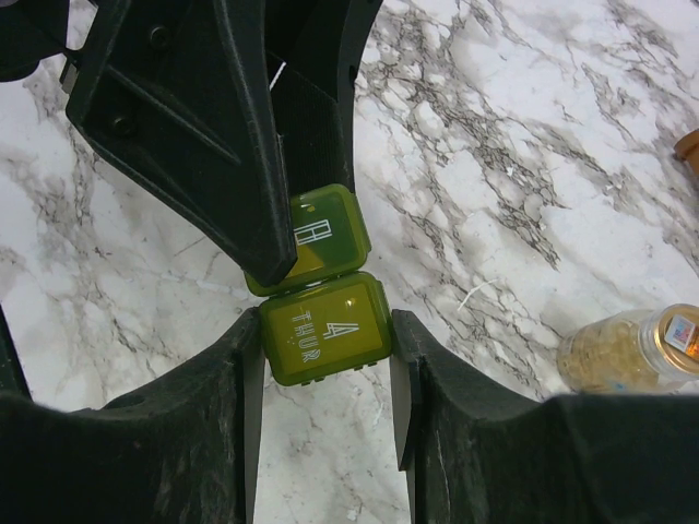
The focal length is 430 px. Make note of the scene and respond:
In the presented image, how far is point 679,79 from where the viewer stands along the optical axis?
40.9 centimetres

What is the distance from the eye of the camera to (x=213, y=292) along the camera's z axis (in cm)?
31.6

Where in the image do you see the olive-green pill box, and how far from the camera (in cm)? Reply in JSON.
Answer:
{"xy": [322, 311], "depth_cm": 13.5}

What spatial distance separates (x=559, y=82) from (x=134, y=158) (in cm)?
39.9

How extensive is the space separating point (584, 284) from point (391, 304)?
15.2cm

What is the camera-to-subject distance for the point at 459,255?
0.33 m

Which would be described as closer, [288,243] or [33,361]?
[288,243]

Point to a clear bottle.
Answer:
(623, 349)

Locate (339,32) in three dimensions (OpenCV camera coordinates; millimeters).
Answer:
(-5, -87, 160)

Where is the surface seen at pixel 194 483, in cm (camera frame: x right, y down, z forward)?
(-2.6, 3.7, 7.1)

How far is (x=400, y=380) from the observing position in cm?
12.1

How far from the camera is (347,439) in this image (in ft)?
0.94

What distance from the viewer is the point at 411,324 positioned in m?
0.12

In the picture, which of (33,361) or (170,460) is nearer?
(170,460)

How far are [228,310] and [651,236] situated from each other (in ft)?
1.12

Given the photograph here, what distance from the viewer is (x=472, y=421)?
0.06 metres

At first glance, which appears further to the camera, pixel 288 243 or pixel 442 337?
pixel 442 337

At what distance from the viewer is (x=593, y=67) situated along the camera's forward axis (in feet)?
1.34

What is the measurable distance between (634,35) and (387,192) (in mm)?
316
